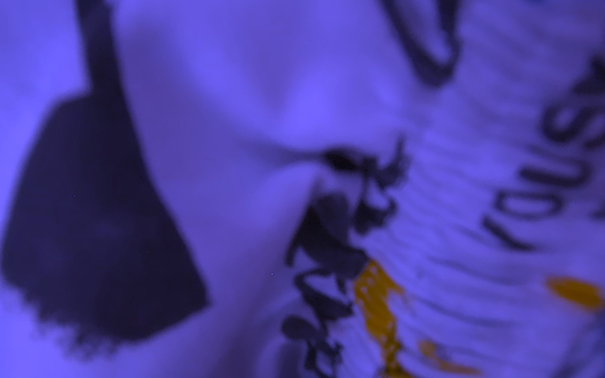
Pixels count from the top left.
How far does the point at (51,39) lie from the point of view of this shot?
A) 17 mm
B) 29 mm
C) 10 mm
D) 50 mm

D

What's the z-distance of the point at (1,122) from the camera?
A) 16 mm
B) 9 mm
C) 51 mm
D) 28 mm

C

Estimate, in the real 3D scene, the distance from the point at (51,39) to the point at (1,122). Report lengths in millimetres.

10 mm

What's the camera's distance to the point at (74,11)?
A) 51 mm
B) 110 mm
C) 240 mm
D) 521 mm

A

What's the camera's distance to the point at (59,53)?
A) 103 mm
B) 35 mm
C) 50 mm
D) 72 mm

C

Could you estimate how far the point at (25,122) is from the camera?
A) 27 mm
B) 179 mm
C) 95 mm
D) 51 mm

D

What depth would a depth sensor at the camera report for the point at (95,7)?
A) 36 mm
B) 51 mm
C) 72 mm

B

